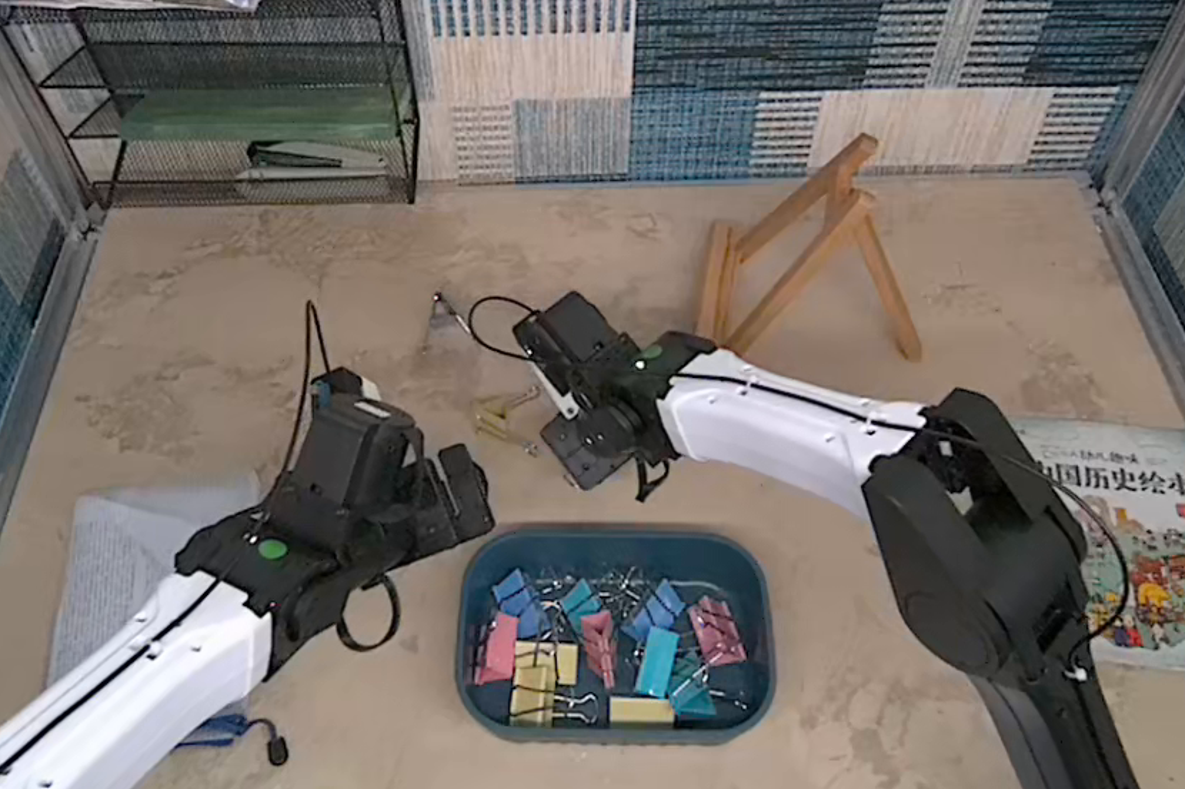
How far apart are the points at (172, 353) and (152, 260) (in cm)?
13.6
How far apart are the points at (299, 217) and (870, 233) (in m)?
0.616
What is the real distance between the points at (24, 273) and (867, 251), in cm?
86.5
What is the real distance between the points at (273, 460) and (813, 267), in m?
0.524
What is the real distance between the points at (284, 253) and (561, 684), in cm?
55.7
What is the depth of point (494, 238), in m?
1.190
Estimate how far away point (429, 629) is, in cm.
90.0
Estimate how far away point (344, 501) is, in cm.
64.1
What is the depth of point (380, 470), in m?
0.660
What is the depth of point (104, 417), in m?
1.044
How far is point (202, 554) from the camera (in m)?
0.589
